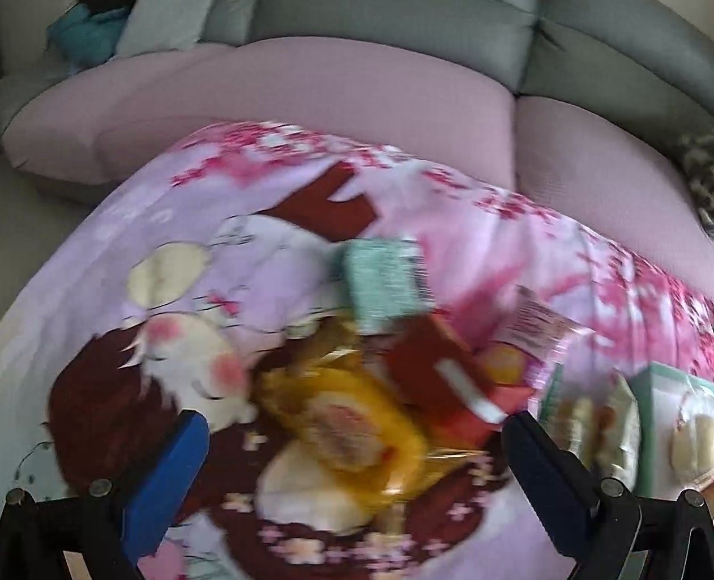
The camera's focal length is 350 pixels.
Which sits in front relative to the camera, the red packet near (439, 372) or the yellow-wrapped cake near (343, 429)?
yellow-wrapped cake
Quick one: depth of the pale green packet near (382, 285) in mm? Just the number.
213
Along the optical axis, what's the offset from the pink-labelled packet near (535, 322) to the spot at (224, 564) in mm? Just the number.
-71
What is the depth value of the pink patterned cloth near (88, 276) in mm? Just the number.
222
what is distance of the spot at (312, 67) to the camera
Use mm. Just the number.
555
